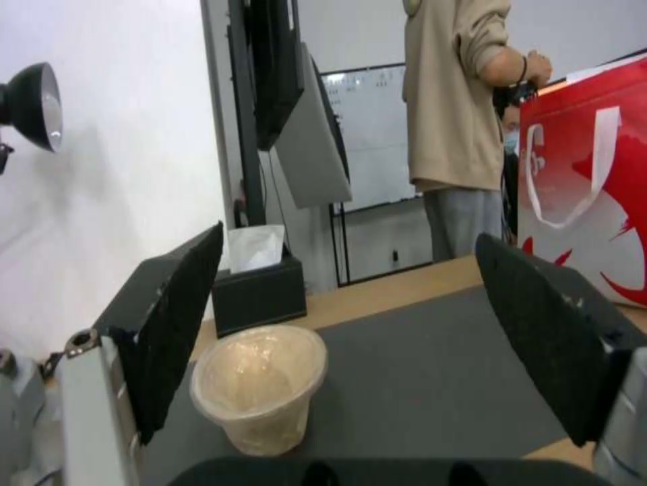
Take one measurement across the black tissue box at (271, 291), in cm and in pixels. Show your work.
Physical span ≈ 19.4 cm
Edge pixels: (213, 306), (304, 284)
Span in the image = √((304 − 213)² + (306 − 284)²) = 94 px
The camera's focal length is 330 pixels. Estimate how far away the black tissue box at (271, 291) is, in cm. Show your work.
Distance from the camera = focal length × physical span / span in the image = 330 × 19.4 / 94 = 68.1 cm
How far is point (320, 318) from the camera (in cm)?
69.8
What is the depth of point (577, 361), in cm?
8.0
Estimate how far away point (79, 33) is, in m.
0.734
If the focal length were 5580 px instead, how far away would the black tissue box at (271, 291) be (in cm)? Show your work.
Distance from the camera = focal length × physical span / span in the image = 5580 × 19.4 / 94 = 1151.6 cm
